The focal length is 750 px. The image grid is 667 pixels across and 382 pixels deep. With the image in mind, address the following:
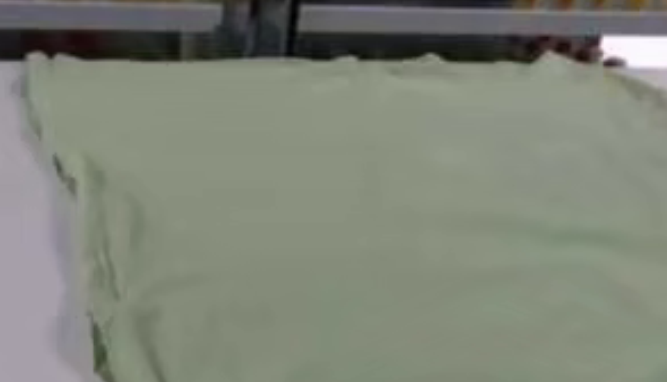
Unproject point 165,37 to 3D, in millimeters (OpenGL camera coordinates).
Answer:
(-297, 266, -1306)

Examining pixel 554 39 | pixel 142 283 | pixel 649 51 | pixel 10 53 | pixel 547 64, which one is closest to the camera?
pixel 142 283

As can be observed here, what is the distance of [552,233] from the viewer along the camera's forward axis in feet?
1.44

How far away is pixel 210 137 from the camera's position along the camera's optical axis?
0.48 metres

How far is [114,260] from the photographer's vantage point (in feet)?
1.11

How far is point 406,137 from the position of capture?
53.8cm

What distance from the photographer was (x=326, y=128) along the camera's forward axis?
1.734ft

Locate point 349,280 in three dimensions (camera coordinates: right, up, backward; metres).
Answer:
(0.006, -0.043, -0.356)

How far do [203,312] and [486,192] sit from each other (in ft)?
0.73

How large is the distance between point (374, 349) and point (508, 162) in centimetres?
25.3

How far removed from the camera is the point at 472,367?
0.31 m

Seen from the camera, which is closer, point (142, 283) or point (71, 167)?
point (142, 283)

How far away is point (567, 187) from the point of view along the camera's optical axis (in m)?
0.50

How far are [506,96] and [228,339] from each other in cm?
42.3

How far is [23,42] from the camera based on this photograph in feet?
3.86

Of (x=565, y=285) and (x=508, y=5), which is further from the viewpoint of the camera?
(x=508, y=5)

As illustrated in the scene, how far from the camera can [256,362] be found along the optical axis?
0.28m

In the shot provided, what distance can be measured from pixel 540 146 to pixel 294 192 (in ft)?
0.70

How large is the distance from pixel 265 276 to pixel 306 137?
0.18 metres

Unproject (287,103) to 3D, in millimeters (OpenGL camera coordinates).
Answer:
(-36, 63, -561)

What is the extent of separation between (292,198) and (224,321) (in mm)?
131

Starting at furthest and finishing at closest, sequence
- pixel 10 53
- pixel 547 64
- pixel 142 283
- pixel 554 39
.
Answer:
pixel 554 39, pixel 10 53, pixel 547 64, pixel 142 283

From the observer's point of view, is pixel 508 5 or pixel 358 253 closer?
pixel 358 253
